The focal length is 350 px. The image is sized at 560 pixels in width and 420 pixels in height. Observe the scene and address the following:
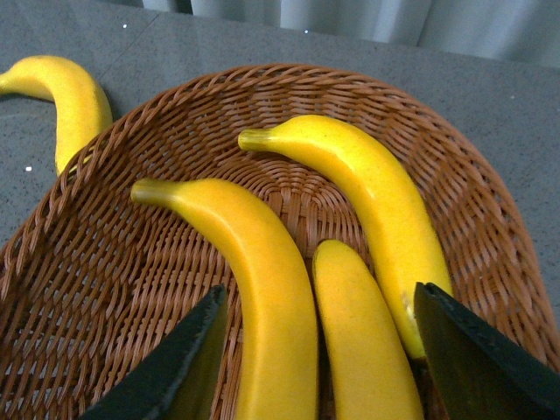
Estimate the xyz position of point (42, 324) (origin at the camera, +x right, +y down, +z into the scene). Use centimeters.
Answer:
(-11.6, 5.4, 16.8)

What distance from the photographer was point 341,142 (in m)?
0.238

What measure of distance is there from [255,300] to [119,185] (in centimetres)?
11.7

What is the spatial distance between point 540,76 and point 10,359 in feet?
1.739

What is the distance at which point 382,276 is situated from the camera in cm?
19.9

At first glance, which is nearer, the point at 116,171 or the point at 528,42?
the point at 116,171

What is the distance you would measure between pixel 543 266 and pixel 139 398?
0.921ft

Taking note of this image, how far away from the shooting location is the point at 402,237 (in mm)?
202

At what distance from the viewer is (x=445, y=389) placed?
8.5cm

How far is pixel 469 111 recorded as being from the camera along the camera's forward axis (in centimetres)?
34.4

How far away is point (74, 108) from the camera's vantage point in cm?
26.7

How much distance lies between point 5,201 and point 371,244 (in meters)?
0.269

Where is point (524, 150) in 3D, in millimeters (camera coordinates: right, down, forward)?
(223, -58, 315)

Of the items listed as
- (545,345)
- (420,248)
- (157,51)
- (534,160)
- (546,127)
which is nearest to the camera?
(545,345)

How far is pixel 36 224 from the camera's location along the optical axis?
17.7cm

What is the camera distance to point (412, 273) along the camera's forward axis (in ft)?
0.624

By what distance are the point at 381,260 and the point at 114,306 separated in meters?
0.160

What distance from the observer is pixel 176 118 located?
24.1 cm

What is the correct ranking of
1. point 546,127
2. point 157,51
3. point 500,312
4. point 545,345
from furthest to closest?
point 157,51, point 546,127, point 500,312, point 545,345

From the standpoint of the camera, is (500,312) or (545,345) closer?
(545,345)

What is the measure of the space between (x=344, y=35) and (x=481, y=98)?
189 mm

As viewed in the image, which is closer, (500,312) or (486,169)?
(500,312)

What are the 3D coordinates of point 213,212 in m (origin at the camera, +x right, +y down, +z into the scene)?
(-0.039, -0.001, 0.203)
